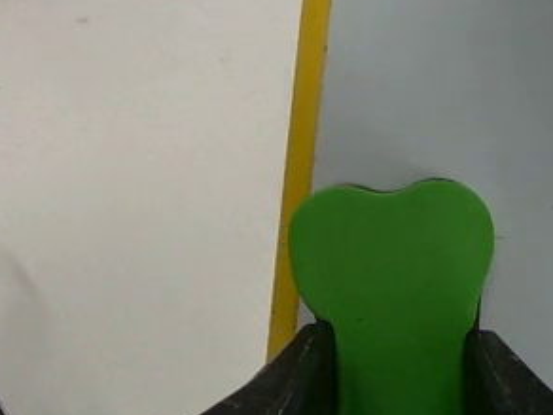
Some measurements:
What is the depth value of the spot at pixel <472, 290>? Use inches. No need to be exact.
Estimated at 5 in.
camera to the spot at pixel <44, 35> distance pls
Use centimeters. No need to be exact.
I'd say 34 cm.
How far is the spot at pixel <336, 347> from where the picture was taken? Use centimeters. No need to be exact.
The depth is 14 cm.
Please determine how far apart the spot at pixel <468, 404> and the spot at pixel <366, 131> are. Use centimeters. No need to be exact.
Best guess: 6 cm.
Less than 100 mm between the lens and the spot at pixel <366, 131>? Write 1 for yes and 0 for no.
0
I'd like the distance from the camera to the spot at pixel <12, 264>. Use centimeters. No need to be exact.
Looks like 29 cm.
